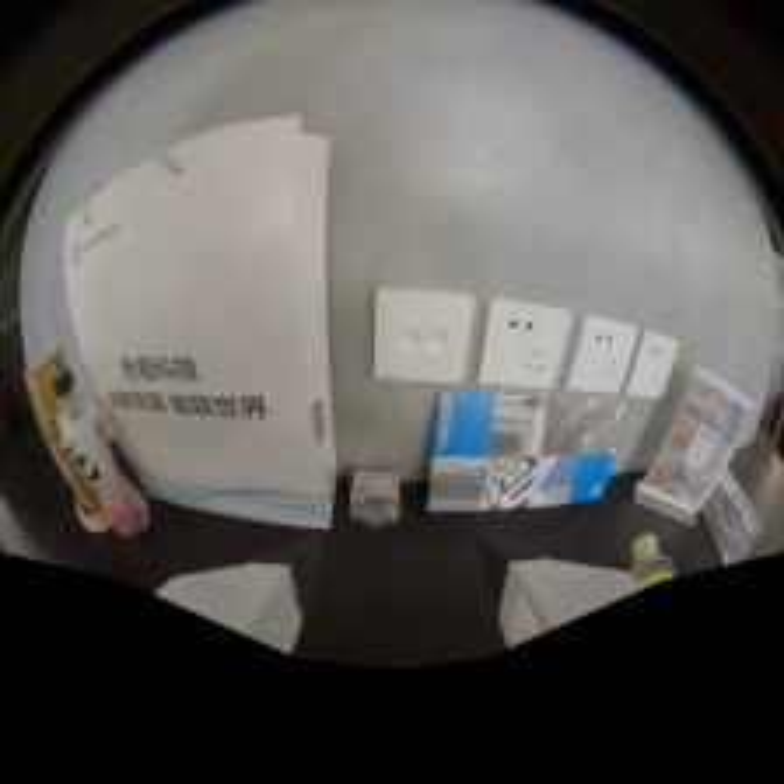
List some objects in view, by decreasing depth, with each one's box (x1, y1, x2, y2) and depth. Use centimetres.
1. small clear plastic box: [350, 469, 402, 528]; 31.3 cm
2. white wall socket: [567, 315, 637, 396]; 27.1 cm
3. white wall socket: [374, 290, 476, 382]; 27.0 cm
4. white wall socket: [480, 301, 570, 388]; 26.8 cm
5. white paper bag: [63, 119, 336, 528]; 15.0 cm

